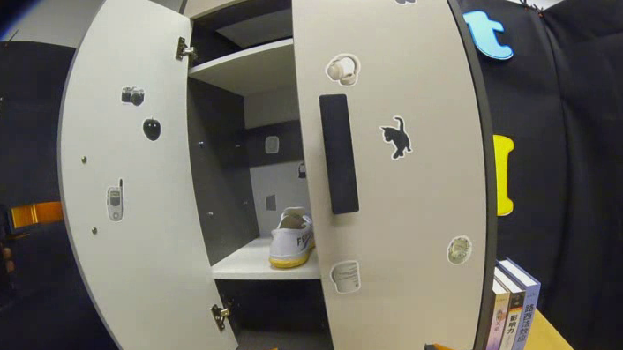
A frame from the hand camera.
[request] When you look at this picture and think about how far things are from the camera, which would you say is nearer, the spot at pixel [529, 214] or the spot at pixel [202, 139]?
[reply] The spot at pixel [202, 139]
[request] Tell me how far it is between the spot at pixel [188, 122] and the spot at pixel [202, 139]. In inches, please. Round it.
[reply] 2 inches
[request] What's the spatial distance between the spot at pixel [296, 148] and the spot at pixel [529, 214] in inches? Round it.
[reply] 32 inches
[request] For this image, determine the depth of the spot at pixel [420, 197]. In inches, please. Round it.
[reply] 14 inches
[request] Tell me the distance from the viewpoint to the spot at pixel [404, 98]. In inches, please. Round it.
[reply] 14 inches
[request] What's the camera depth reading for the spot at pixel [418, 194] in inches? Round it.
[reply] 14 inches
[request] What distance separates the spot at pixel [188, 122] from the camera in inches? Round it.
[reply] 20 inches
